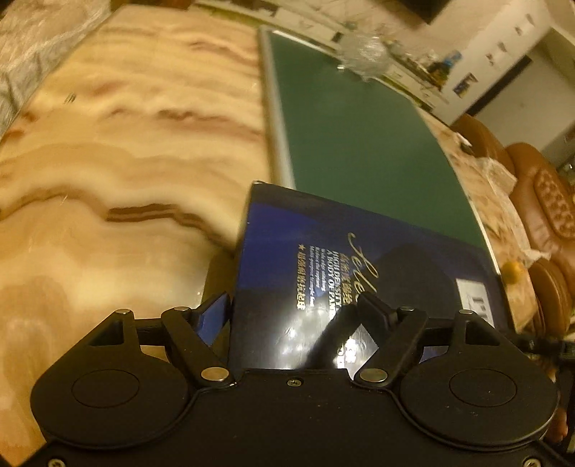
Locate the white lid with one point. I'd need a view that shows the white lid, and this one doesn't.
Find a dark blue box lid and give the pixel. (359,259)
Now find how far the green mat at (359,143) is from the point at (188,28). (in cm) Best guess: 43.3 cm.
From this vantage point, how far off is the marble-patterned table at (125,161), in cm? I'd say 22.5 cm.
